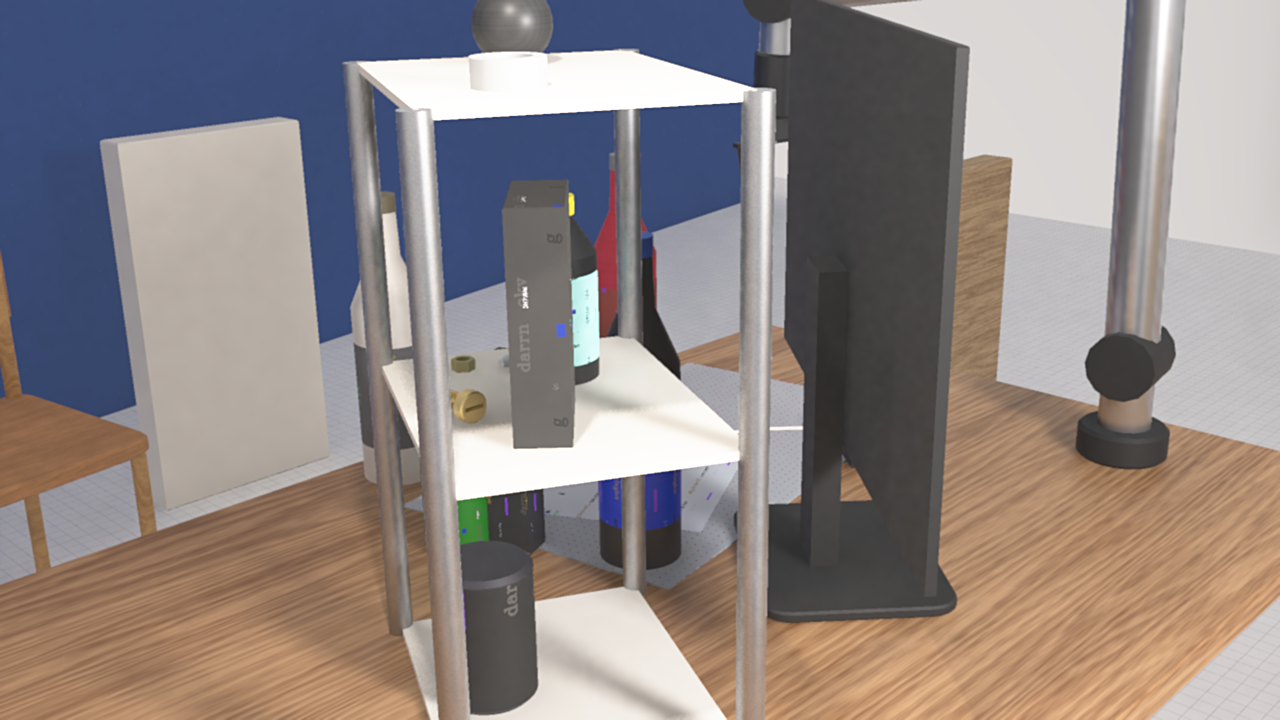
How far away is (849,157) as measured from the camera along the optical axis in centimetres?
110.9

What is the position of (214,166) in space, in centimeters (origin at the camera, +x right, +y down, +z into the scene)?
(-96.5, -43.9, 306.7)

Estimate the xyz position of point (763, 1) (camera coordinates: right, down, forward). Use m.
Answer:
(0.139, -0.404, 1.526)

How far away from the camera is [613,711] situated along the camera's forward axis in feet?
3.28

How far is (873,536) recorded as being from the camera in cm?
125.9

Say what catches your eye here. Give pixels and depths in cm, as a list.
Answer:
- can (499, 626): 97.3 cm

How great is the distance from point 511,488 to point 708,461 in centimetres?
12.9

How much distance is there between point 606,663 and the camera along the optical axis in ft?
3.49

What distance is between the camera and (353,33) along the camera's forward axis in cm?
427.2

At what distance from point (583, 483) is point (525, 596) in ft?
1.41

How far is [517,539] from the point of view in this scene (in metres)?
1.25

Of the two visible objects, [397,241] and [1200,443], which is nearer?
[397,241]

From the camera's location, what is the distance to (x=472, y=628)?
0.97 m

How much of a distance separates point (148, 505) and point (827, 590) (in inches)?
62.99

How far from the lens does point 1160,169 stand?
1.35 m

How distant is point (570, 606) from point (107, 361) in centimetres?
297.1

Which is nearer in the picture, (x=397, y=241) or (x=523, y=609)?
(x=523, y=609)
